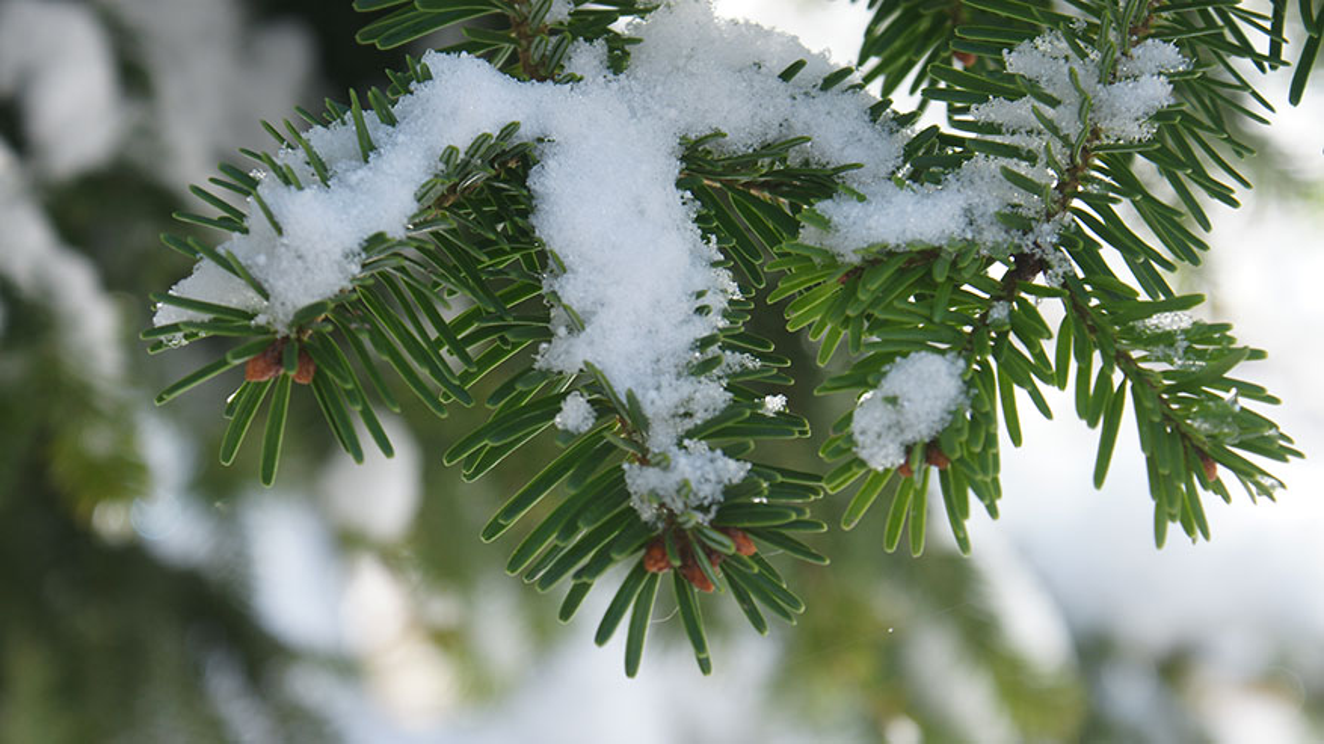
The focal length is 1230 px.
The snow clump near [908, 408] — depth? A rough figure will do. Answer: around 22 cm
